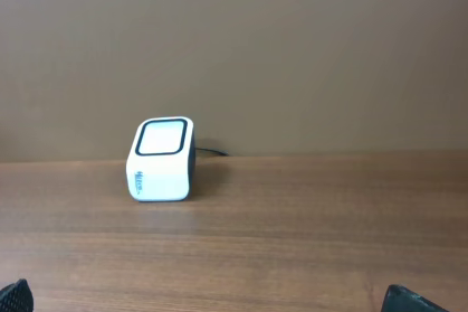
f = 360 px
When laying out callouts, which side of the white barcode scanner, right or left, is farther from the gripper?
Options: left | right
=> left
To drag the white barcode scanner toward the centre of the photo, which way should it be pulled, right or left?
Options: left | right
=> right
